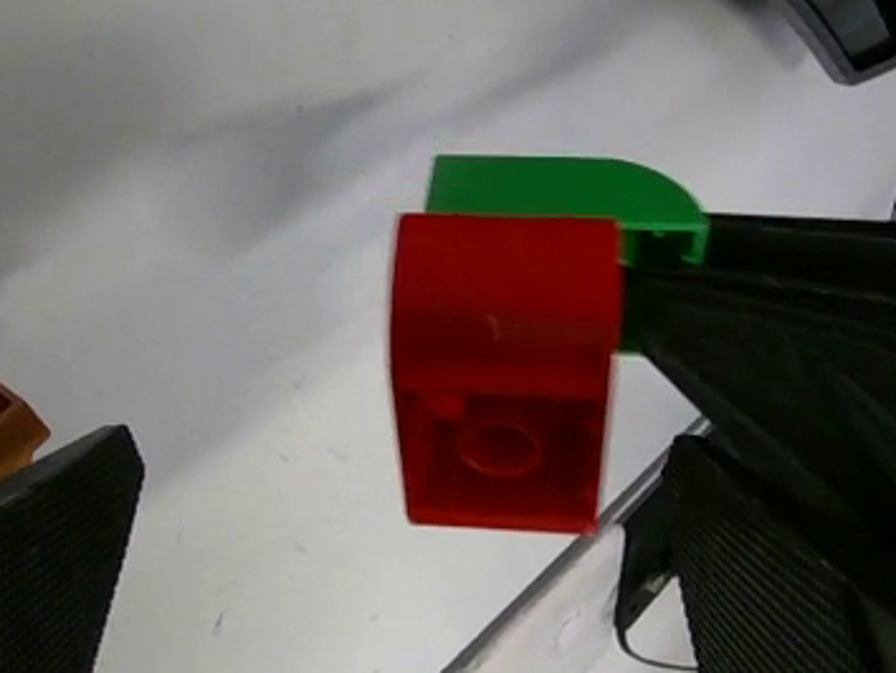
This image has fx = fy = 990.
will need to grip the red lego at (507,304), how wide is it About 3.1 cm.
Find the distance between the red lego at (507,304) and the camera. I'd estimate 13.6 cm.
